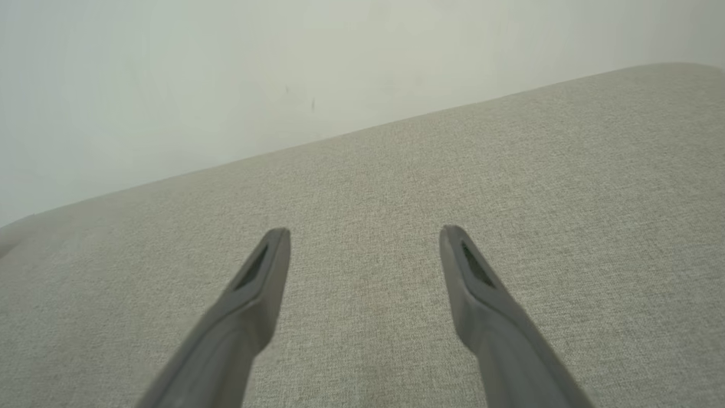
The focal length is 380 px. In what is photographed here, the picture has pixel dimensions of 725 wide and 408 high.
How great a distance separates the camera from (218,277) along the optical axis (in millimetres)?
279

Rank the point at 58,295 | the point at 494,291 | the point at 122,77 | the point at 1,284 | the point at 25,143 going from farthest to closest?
1. the point at 25,143
2. the point at 122,77
3. the point at 1,284
4. the point at 58,295
5. the point at 494,291

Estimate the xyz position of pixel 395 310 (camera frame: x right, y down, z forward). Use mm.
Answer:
(19, 62, 212)

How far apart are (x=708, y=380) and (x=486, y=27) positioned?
0.562 metres

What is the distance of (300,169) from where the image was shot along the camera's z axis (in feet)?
1.333

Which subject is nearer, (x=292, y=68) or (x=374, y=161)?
(x=374, y=161)

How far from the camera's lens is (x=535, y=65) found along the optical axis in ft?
1.985

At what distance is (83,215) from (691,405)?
586mm

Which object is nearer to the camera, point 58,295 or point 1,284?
point 58,295

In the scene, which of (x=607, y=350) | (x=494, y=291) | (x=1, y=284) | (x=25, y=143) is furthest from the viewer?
(x=25, y=143)

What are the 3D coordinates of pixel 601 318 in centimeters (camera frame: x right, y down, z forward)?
(11.8, 5.6, 17.4)

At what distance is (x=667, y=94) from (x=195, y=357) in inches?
17.77

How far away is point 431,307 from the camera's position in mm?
207

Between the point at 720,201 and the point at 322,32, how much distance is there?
21.51 inches

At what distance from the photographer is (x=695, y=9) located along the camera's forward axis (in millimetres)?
546

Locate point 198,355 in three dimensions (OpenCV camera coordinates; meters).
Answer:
(-0.031, 0.029, 0.071)

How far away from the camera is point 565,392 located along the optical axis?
0.058 m

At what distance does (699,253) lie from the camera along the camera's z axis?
7.34 inches

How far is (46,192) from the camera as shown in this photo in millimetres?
777

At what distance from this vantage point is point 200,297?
0.873ft

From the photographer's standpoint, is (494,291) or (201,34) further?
(201,34)

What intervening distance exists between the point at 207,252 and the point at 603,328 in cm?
28.3

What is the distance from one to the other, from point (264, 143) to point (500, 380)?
678mm
